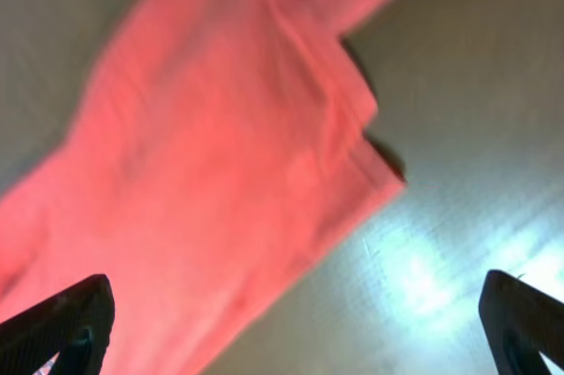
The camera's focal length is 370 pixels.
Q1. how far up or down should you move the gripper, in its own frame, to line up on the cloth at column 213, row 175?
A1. Go 0.037 m down.

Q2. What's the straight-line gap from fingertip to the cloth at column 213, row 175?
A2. About 0.165 m from the cloth at column 213, row 175.

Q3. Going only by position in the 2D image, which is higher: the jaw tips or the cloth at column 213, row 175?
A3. The cloth at column 213, row 175 is higher in the 2D image.

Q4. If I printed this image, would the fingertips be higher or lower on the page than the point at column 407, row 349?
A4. In the image, the fingertips appear higher than the point at column 407, row 349.

